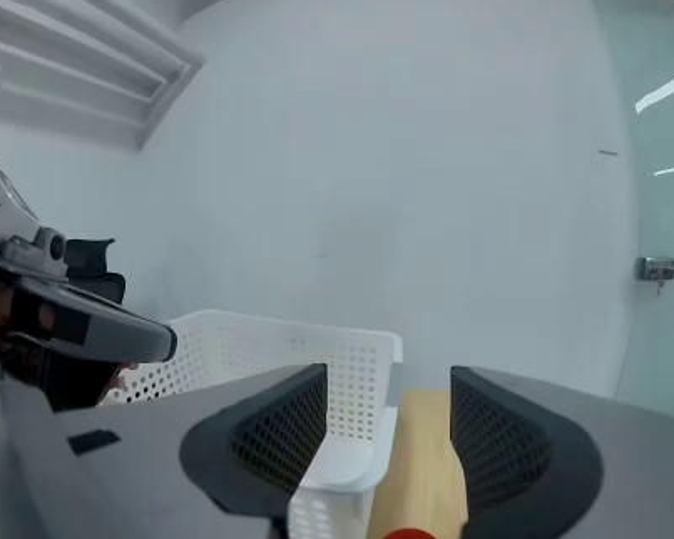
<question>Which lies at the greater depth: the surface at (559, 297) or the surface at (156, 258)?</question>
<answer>the surface at (156, 258)</answer>
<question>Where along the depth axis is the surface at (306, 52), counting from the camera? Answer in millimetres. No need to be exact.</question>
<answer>roughly 858 millimetres</answer>
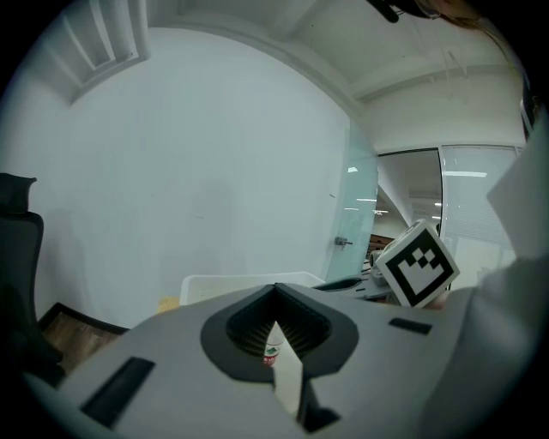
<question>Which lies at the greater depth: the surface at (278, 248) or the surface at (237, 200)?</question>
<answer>the surface at (278, 248)</answer>
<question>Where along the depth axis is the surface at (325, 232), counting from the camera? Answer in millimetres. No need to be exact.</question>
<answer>roughly 1193 millimetres</answer>
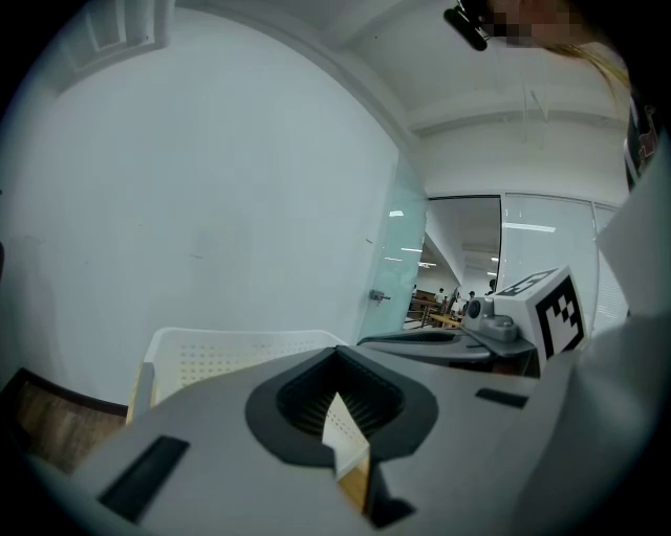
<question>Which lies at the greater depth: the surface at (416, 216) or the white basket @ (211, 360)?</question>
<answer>the surface at (416, 216)</answer>
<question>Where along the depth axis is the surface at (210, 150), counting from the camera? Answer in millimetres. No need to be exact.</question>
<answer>roughly 486 millimetres</answer>
